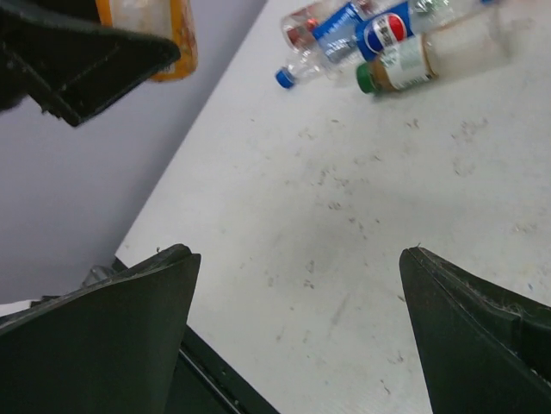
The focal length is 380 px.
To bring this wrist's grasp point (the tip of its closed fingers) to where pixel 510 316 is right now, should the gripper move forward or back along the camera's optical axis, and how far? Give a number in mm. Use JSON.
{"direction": "back", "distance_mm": 76}

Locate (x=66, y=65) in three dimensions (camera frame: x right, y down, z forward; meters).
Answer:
(-0.128, -0.087, 0.240)

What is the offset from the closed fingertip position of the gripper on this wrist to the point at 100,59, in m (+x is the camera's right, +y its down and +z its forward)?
(-0.118, -0.111, 0.092)

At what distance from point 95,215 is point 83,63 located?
23.34 inches

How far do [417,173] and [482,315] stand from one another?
34.4 centimetres

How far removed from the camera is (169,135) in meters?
0.832

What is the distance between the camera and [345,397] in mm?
342

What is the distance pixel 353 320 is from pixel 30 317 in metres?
0.339

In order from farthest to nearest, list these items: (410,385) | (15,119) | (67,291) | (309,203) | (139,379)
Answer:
1. (67,291)
2. (15,119)
3. (309,203)
4. (410,385)
5. (139,379)

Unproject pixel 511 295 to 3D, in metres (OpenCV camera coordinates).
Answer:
(0.059, 0.022, 0.088)

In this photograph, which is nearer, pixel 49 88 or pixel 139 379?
pixel 139 379

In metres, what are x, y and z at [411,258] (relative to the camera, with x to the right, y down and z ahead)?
(0.050, 0.019, 0.133)

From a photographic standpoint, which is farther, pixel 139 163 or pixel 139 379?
pixel 139 163

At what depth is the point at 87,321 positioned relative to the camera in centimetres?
7.9

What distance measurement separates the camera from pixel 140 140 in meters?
0.796

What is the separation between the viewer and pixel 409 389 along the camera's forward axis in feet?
1.013

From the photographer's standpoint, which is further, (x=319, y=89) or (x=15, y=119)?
(x=15, y=119)

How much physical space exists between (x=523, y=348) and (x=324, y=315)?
1.134 ft

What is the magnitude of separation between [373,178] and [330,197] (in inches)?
2.36

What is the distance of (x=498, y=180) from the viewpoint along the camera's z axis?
337 mm

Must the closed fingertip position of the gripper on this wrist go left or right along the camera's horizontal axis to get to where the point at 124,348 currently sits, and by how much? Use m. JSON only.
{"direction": "left", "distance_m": 0.046}

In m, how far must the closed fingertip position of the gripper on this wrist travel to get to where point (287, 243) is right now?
0.332

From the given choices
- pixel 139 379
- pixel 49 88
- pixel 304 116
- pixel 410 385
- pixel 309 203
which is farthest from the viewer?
pixel 304 116

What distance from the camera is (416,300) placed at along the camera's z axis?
127 mm

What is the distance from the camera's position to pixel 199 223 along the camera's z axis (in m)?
0.628

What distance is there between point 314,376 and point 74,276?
598 mm

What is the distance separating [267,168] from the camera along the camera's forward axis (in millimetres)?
577
